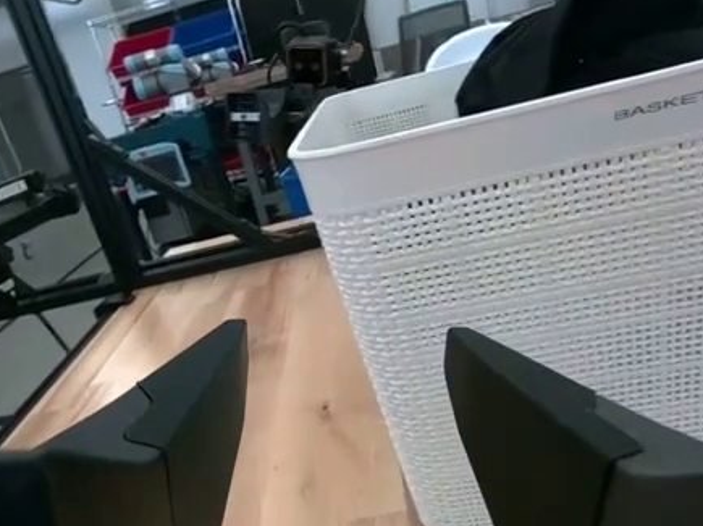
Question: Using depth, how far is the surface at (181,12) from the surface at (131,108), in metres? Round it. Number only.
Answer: 2.4

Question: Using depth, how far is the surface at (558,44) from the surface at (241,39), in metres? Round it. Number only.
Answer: 4.5

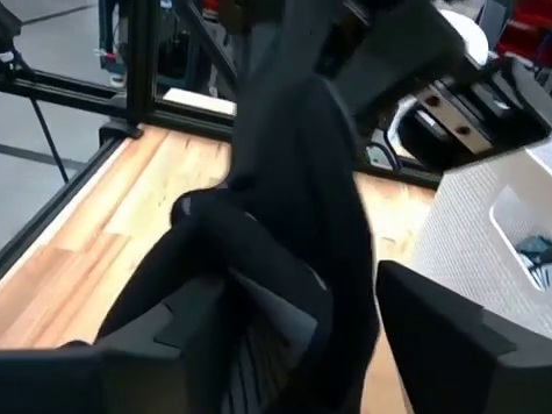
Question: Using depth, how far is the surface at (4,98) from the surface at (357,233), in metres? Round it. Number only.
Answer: 2.5

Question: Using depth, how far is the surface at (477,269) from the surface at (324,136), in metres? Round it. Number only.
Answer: 0.2

